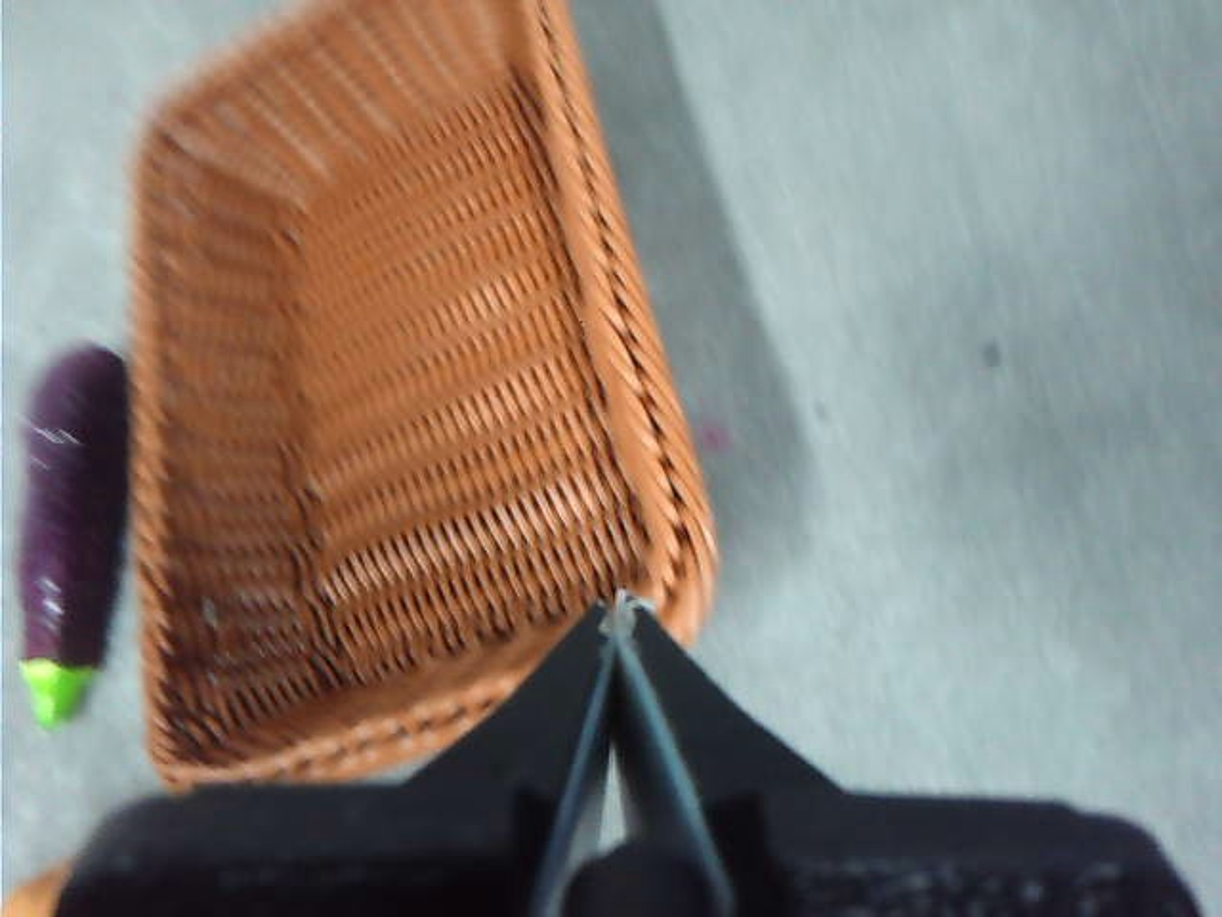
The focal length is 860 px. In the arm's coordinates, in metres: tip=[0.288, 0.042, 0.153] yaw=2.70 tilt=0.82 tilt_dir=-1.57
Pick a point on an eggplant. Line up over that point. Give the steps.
Eggplant: pixel (69, 562)
Where the gripper would land: (816, 694)
Error right in the image ≈ -0.294 m
Error up in the image ≈ 0.057 m
Image right, in the arm's axes = (cos(yaw), sin(yaw)) = (cos(2.70), sin(2.70)) = (-0.904, 0.427)
Image up, in the arm's axes = (-sin(yaw), cos(yaw)) = (-0.427, -0.904)
Move = error right × image right + error up × image up = -0.294 × (-0.904, 0.427) + 0.057 × (-0.427, -0.904) = (0.241, -0.177) m
Goal = tip + move = (0.288, 0.042) + (0.241, -0.177) = (0.529, -0.135) m
Distance to move = √(0.241² + (-0.177)²) = 0.299 m
Lined up before the move (within 0.02 m)? 0.299 ≥ 0.02, so no
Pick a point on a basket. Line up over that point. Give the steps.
Basket: pixel (413, 447)
Where the gripper would land: (816, 694)
Error right in the image ≈ -0.137 m
Error up in the image ≈ 0.089 m
Image right, in the arm's axes = (cos(yaw), sin(yaw)) = (cos(2.70), sin(2.70)) = (-0.904, 0.427)
Image up, in the arm's axes = (-sin(yaw), cos(yaw)) = (-0.427, -0.904)
Move = error right × image right + error up × image up = -0.137 × (-0.904, 0.427) + 0.089 × (-0.427, -0.904) = (0.086, -0.139) m
Goal = tip + move = (0.288, 0.042) + (0.086, -0.139) = (0.374, -0.097) m
Distance to move = √(0.086² + (-0.139)²) = 0.163 m
Lined up before the move (within 0.02 m)? 0.163 ≥ 0.02, so no
